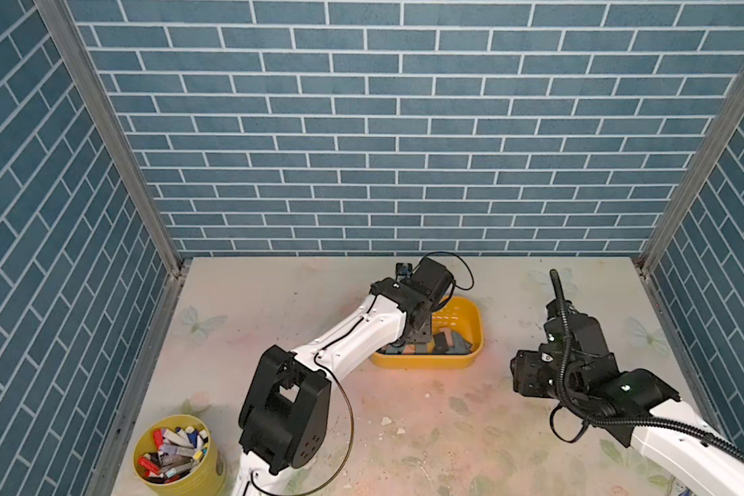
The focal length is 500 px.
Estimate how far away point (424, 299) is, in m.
0.739
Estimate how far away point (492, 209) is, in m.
1.148
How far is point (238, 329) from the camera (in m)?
1.105
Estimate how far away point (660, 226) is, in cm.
118.7
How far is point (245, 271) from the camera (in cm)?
121.7
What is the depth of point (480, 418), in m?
0.968
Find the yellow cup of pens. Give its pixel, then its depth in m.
(174, 455), 0.806 m
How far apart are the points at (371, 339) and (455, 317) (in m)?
0.487
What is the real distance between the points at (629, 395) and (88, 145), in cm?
100.5
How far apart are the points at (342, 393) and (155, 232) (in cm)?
85.9
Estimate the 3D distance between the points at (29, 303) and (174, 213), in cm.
44.6
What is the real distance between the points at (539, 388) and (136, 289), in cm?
88.7
